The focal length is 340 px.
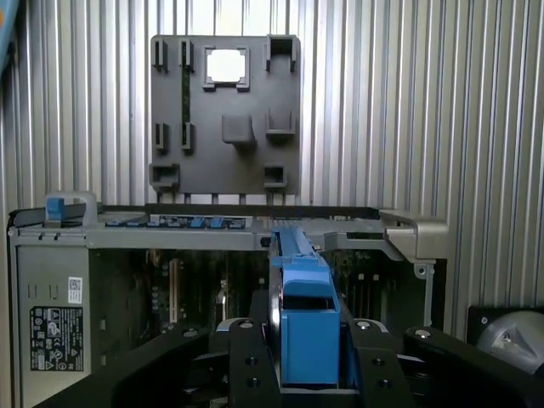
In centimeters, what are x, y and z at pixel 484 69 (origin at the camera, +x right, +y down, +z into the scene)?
(30.5, -19.9, 47.7)

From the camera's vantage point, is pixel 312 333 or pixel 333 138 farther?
pixel 333 138

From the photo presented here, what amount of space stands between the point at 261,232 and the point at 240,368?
9.15 inches

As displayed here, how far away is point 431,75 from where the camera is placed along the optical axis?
47.4 cm

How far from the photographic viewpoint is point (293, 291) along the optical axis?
0.122m

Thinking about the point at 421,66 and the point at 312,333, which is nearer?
the point at 312,333

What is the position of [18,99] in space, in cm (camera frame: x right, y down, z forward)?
(-35.8, -15.4, 46.8)

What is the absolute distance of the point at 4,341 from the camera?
47.9 cm

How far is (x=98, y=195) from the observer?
0.477 m

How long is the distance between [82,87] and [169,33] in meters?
0.143

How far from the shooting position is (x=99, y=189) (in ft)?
1.563

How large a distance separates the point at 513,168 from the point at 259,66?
1.305 ft

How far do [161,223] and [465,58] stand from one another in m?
0.471

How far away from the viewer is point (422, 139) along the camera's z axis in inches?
18.93

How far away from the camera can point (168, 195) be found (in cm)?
47.8

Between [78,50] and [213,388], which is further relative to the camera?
[78,50]

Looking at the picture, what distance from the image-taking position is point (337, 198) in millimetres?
482

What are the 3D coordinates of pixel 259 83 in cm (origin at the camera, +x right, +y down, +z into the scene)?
(-1.8, -17.2, 46.3)

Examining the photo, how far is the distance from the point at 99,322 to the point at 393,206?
1.303 feet

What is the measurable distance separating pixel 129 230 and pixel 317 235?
175 millimetres

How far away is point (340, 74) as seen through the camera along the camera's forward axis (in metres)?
0.471
